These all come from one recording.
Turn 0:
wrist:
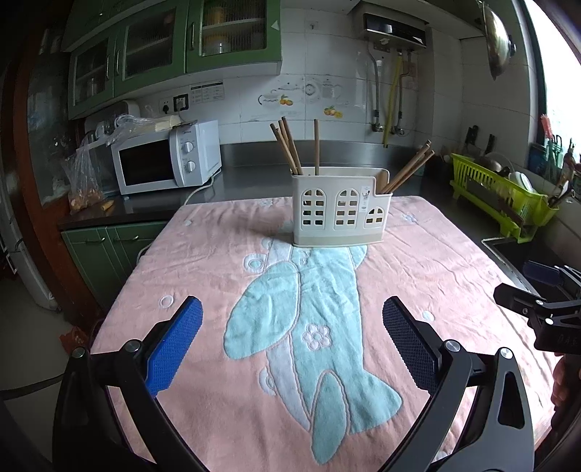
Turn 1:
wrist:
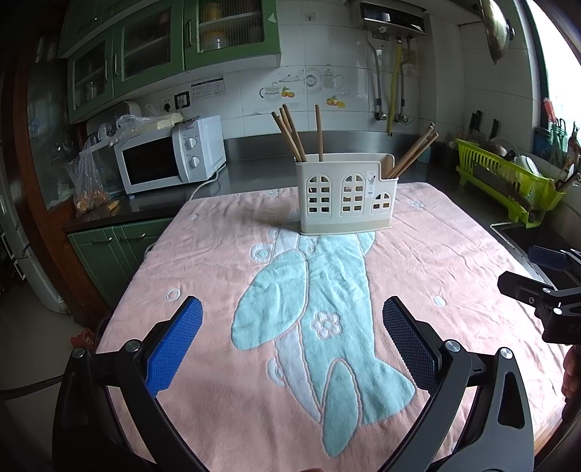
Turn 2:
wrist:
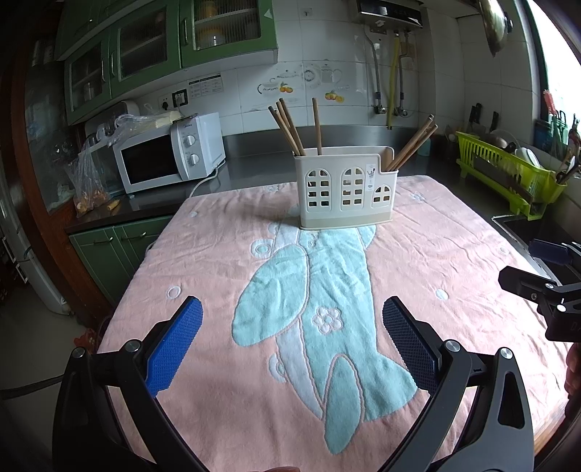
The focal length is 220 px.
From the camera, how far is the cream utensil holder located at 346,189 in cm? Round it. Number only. 39
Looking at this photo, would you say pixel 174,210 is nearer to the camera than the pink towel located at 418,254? no
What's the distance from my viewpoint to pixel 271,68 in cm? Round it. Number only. 88
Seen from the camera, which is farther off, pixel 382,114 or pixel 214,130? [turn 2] pixel 382,114
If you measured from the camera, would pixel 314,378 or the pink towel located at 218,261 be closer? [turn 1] pixel 314,378
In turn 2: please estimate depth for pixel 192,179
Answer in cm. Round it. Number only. 80
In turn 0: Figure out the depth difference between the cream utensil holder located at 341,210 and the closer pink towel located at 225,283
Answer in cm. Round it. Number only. 5
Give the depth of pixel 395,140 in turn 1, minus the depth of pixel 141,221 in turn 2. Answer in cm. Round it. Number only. 40
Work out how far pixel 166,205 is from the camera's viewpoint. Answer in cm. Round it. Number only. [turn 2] 67
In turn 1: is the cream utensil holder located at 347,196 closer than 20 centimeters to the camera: no
